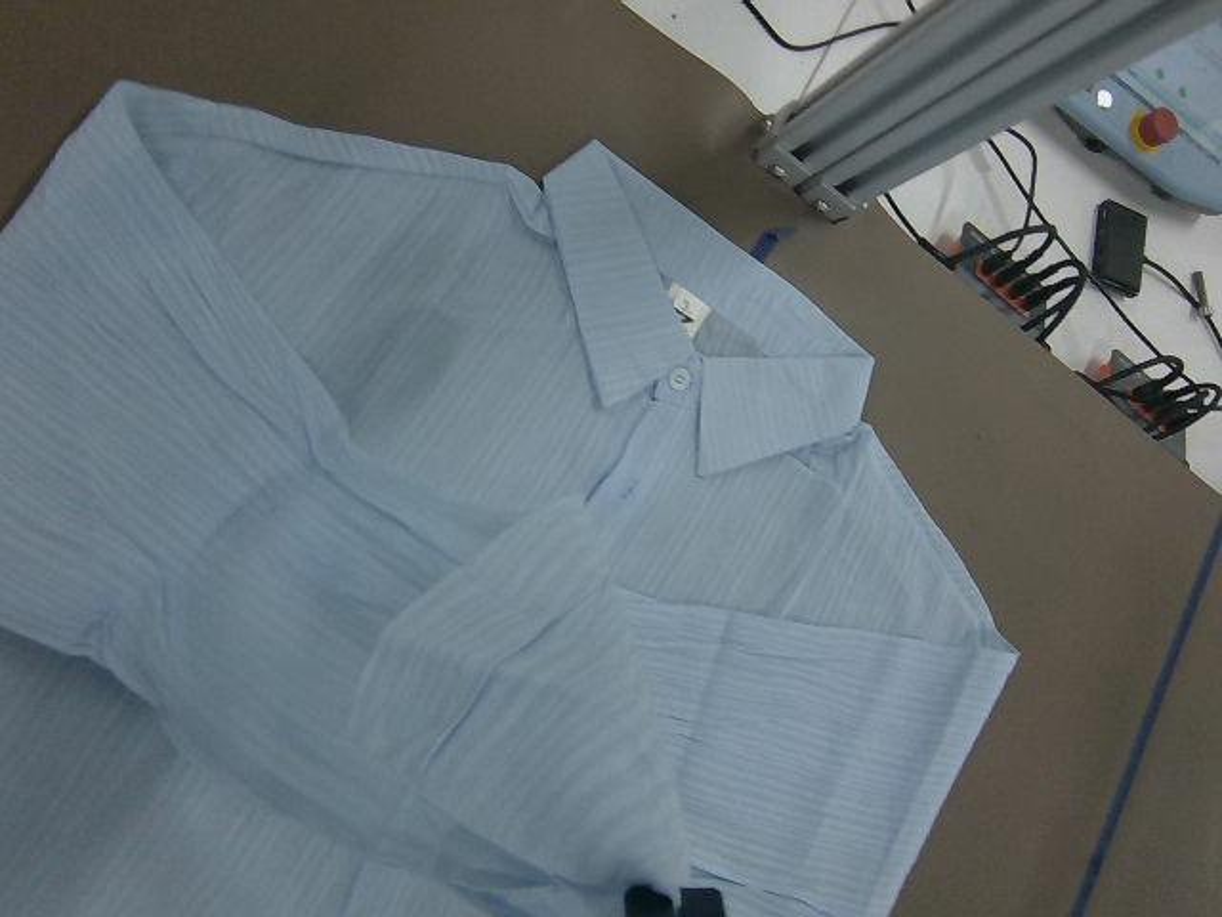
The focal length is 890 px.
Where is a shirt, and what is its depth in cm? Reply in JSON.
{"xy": [340, 335], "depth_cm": 40.4}
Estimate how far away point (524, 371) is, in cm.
43.6
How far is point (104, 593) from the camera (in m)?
0.359
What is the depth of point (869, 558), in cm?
50.9
